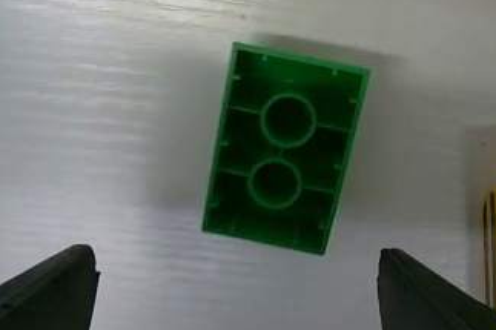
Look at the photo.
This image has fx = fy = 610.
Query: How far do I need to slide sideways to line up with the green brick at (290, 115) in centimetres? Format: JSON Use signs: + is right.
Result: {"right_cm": 1.4}
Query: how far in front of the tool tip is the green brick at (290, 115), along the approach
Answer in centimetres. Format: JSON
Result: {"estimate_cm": 2.5}
